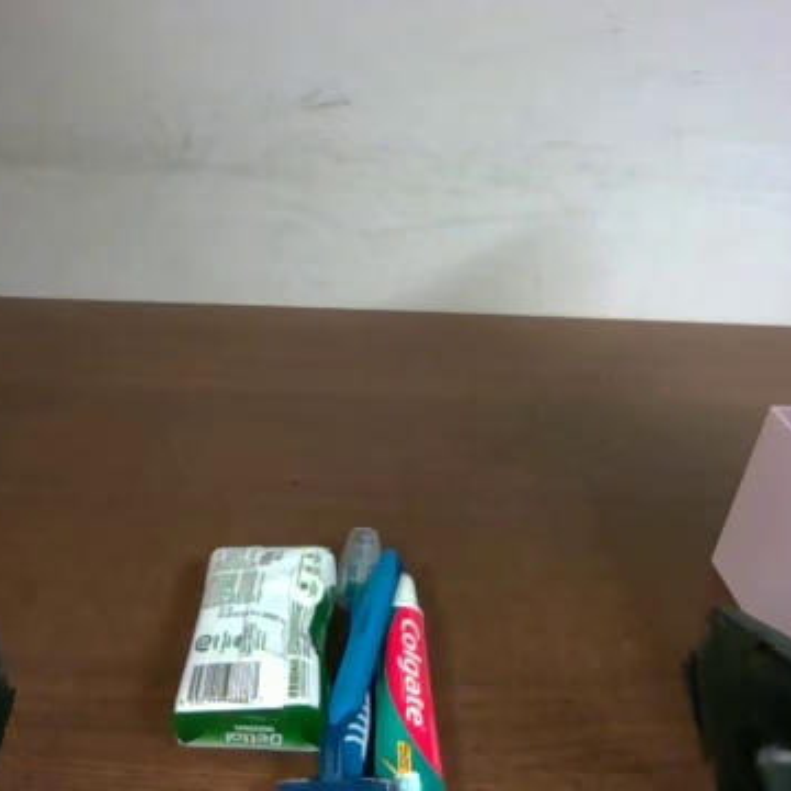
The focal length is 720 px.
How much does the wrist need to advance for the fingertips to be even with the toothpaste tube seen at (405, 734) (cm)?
10.2 cm along the approach axis.
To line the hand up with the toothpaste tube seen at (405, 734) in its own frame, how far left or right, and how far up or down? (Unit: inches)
The gripper should go 0.7 in to the right and 5.7 in down.
